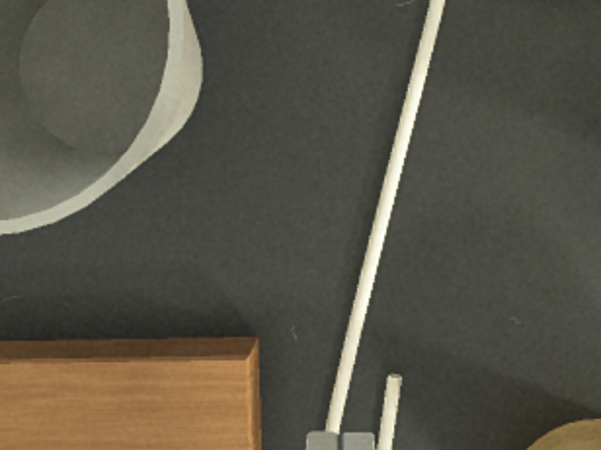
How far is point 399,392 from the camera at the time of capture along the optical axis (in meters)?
0.242

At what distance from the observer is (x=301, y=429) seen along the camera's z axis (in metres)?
0.249

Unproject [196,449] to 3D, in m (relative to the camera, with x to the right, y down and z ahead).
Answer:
(-0.032, 0.068, 0.228)

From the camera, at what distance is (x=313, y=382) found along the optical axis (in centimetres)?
24.7

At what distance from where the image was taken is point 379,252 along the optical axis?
0.237 meters

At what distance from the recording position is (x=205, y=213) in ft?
0.797

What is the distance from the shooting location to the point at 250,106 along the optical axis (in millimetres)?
238

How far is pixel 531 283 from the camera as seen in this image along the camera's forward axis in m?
0.238

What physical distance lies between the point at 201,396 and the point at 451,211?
0.322 feet

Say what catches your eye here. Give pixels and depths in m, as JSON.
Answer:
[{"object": "block", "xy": [84, 421], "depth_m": 0.229}]

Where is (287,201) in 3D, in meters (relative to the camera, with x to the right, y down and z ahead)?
(-0.004, -0.008, 0.241)

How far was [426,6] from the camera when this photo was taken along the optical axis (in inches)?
9.07
